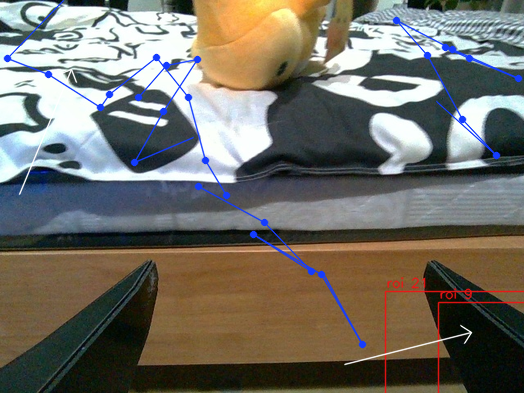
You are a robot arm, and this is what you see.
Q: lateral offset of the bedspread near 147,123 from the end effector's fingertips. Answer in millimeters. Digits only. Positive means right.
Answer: -96
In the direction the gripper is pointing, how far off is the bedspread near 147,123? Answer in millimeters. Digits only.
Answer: 168
